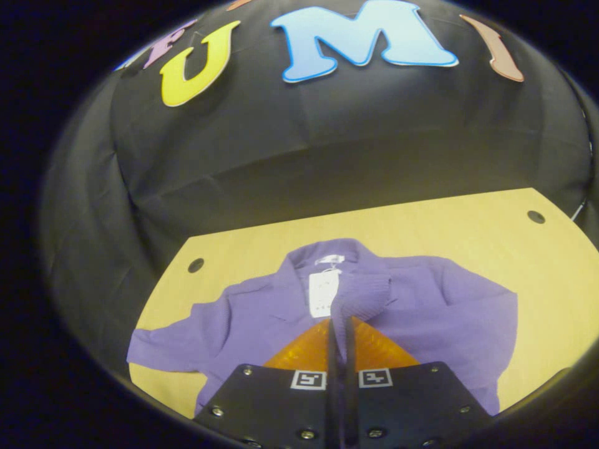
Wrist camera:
The point at (213,171) appears at a camera distance of 50.1 cm.
The point at (181,208) appears at a camera distance of 61.8 cm.
The point at (329,100) appears at a camera distance of 33.7 cm.
The point at (446,186) appears at a camera distance of 40.9 cm.
